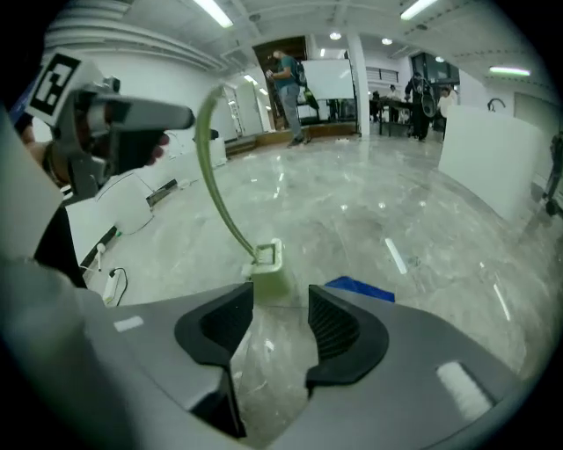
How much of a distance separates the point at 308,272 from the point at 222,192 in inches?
34.21

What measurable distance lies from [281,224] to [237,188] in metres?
0.586

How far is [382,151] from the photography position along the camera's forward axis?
3.873 ft

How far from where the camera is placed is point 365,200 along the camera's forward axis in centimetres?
53.1

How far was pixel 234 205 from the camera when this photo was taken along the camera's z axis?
0.731 metres

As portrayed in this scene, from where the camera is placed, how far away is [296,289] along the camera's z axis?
0.987 ft

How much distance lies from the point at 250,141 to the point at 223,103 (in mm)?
1897

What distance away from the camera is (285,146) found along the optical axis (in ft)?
7.284

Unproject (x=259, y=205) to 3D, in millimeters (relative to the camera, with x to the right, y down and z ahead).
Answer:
(-114, -71, 668)

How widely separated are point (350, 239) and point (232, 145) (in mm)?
3512

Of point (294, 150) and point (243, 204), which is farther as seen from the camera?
point (294, 150)

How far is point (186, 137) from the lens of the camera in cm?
200.2

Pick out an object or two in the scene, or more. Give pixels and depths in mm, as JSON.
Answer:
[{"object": "holder", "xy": [269, 274], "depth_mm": 249}]

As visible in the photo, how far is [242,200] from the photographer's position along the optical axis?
29.74 inches

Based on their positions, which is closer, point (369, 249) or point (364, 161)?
point (369, 249)

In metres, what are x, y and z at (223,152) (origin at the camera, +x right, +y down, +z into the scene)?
(-1.019, -1.165, 2.075)

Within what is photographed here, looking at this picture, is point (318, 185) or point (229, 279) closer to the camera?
point (229, 279)

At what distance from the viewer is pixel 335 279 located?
11.64 inches
